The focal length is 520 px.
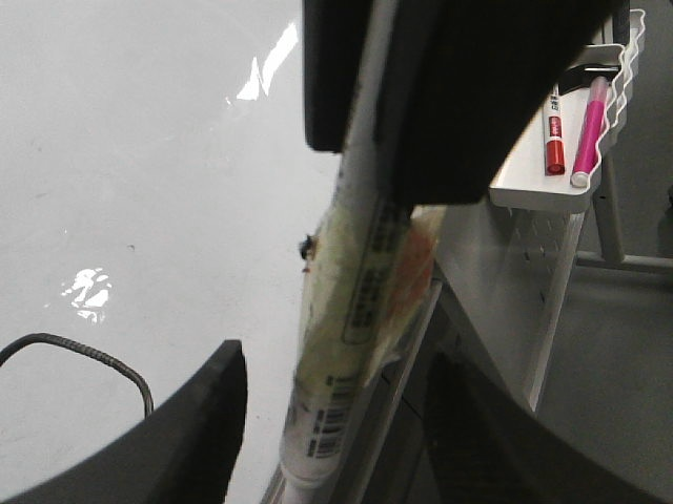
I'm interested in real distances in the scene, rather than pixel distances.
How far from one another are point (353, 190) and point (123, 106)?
0.18m

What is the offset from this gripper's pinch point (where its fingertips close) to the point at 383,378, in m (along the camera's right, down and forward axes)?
(0.031, 0.066, 0.231)

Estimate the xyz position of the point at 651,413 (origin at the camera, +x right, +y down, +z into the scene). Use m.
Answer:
(0.592, 0.343, 0.985)

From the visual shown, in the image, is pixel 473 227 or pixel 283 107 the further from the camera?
pixel 473 227

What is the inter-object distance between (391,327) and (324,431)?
27 mm

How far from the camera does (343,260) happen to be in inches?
3.63

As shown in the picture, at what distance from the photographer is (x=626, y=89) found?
0.53 meters

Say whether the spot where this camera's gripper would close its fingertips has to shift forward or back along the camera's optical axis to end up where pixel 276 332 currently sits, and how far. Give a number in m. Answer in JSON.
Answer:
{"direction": "forward", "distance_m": 0.125}

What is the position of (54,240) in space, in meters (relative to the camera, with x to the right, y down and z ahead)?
(-0.113, 0.004, 0.209)

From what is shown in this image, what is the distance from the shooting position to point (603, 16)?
70mm

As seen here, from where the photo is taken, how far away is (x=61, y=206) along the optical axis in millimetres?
213

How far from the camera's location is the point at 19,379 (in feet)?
0.63

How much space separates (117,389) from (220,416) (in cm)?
13.8

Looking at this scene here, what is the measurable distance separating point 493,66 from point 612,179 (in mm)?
879

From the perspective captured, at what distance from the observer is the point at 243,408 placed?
0.351 feet

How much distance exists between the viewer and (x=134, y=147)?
23.2 cm

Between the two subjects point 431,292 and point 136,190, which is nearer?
point 136,190

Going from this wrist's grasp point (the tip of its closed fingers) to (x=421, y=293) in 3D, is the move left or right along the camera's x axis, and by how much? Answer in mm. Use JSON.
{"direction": "right", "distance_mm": 19}

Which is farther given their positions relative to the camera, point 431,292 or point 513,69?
point 431,292

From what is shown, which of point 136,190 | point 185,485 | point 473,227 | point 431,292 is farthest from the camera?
point 473,227

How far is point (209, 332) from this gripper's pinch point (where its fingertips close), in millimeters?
125

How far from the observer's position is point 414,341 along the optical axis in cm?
38.0

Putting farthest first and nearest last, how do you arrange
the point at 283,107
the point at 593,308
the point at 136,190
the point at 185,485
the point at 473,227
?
1. the point at 593,308
2. the point at 473,227
3. the point at 283,107
4. the point at 136,190
5. the point at 185,485

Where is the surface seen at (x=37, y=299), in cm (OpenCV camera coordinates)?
(-11.5, 2.6, 20.1)

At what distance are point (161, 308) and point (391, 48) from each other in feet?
0.59

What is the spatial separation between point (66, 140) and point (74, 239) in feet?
0.14

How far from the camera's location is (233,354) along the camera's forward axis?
0.10m
